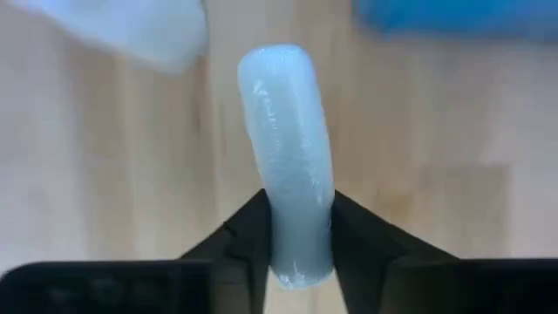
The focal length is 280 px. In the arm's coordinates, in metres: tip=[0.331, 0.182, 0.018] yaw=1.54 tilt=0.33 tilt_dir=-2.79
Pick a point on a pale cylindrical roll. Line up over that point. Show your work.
Pale cylindrical roll: at (288, 157)
Where the gripper would land: (306, 206)
Gap right in the picture ≈ -0.006 m
Gap up in the picture ≈ 0.020 m
Picture right, in the arm's axes = (cos(yaw), sin(yaw)) = (cos(1.54), sin(1.54)) = (0.031, 1.000)
Picture up, in the arm's axes = (-sin(yaw), cos(yaw)) = (-1.000, 0.031)
Move = gap right × picture right + gap up × picture up = -0.006 × (0.031, 1.000) + 0.020 × (-1.000, 0.031) = (-0.020, -0.005) m
Goal = tip + move = (0.331, 0.182) + (-0.020, -0.005) = (0.311, 0.177) m
Length of the move = √((-0.020)² + (-0.005)²) = 0.021 m
Lined up before the move (within 0.02 m)? 0.021 ≥ 0.02, so no
